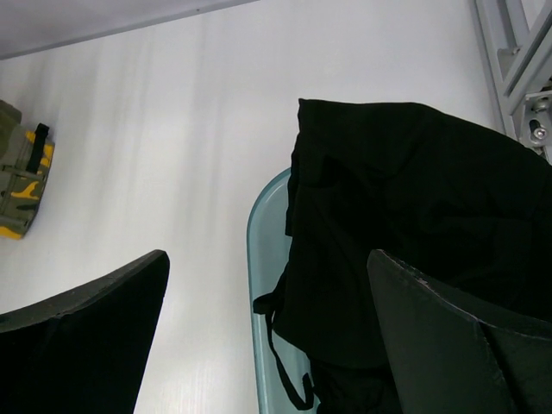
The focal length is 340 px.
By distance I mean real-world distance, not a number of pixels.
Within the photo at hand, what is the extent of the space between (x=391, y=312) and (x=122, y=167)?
518 millimetres

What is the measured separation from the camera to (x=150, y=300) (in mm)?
127

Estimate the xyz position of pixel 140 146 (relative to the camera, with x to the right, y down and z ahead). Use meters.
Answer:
(-0.218, -0.102, 0.540)

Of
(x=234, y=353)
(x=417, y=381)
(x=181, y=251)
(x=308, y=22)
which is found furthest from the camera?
(x=308, y=22)

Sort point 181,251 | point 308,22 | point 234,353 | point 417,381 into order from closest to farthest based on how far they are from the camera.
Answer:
point 417,381 → point 234,353 → point 181,251 → point 308,22

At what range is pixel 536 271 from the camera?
0.225 meters

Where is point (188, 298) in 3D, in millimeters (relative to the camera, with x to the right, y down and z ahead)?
(-115, 117, 445)

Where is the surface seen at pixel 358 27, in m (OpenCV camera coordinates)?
(0.118, -0.262, 0.481)

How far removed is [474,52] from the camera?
42.3 cm

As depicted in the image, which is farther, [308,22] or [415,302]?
[308,22]

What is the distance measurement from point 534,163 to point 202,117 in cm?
42.4

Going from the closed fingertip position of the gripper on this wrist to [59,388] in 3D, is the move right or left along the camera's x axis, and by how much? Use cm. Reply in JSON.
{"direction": "left", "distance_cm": 4.4}

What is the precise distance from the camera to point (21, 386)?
0.063 metres

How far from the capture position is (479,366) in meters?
0.071

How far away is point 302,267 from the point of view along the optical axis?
26.9 centimetres

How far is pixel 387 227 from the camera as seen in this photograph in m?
0.254

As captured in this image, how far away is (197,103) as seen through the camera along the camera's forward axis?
0.530 meters

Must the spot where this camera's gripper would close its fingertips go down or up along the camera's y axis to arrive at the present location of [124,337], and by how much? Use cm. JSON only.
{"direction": "down", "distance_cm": 2.0}

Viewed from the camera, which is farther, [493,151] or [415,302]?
[493,151]

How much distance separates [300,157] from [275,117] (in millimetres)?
234

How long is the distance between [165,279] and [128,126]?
491mm

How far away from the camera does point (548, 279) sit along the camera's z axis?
224 mm

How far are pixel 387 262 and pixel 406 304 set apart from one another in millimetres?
22

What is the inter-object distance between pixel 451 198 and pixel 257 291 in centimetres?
19.3

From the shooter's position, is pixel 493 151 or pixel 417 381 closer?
pixel 417 381

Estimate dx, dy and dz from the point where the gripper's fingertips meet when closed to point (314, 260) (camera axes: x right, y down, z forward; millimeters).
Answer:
(34, 20, 118)

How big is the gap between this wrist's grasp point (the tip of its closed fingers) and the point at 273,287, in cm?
21.6
